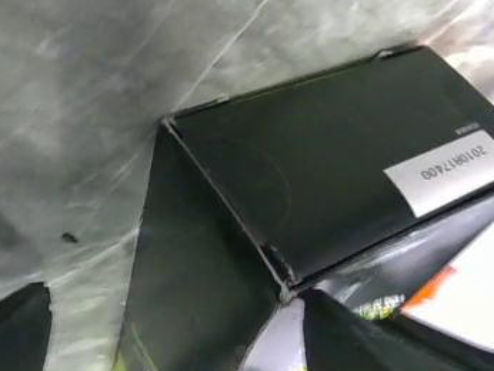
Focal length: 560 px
What is the remaining forward travel for the fingers to reach the dark box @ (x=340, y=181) in millimeters? Use a full sentence.
Answer: The forward distance from the fingertips along the gripper's pointing direction to the dark box is 14 mm.
If the gripper were to line up with the dark box, would it shift left or right? Use a full sentence.
Answer: To bring the tool in line with the dark box, nudge it right.
